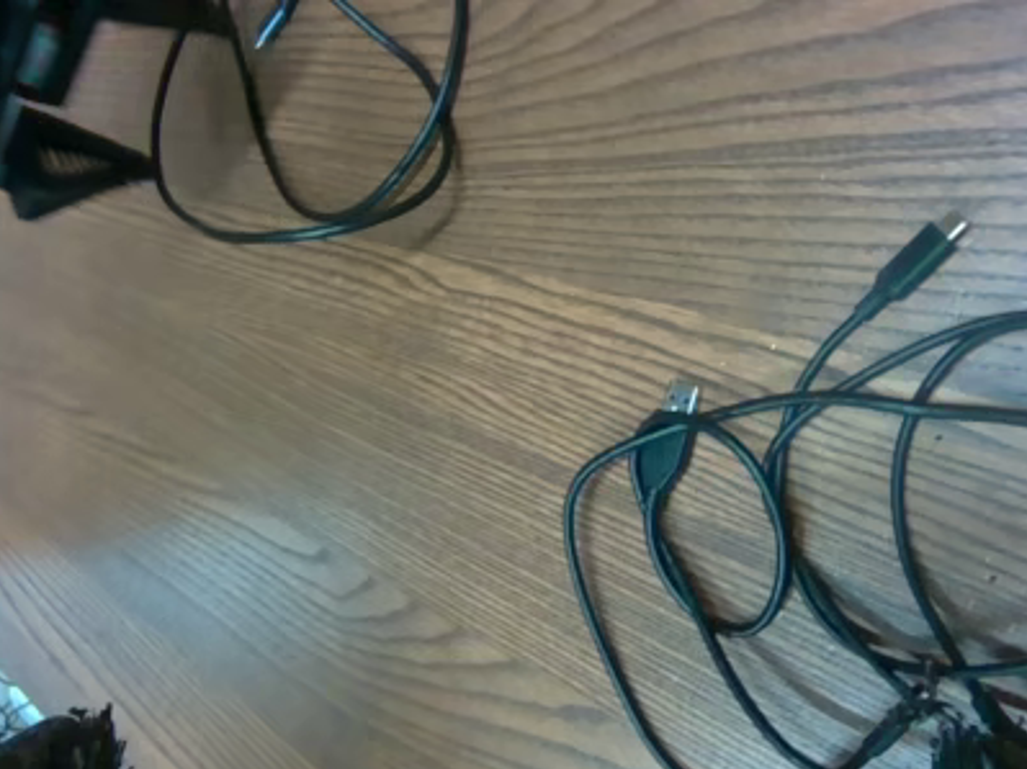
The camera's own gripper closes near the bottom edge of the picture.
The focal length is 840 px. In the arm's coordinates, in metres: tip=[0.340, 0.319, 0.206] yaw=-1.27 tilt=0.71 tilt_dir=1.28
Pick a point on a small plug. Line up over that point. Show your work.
Small plug: at (662, 459)
Spot straight below the gripper: (915, 541)
Error right in the image: about -0.087 m
Error up in the image: about 0.024 m
Image right, in the arm's axes = (cos(yaw), sin(yaw)) = (cos(-1.27), sin(-1.27)) = (0.296, -0.955)
Image up, in the arm's axes = (-sin(yaw), cos(yaw)) = (0.955, 0.296)
Move = error right * image right + error up * image up = -0.087 * (0.296, -0.955) + 0.024 * (0.955, 0.296) = (-0.003, 0.090) m
Target = tip + move = (0.340, 0.319) + (-0.003, 0.090) = (0.337, 0.409) m
Length of the move = sqrt((-0.003)^2 + 0.090^2) = 0.090 m
Lined up to begin with (within 0.02 m)? 0.090 >= 0.02, so no
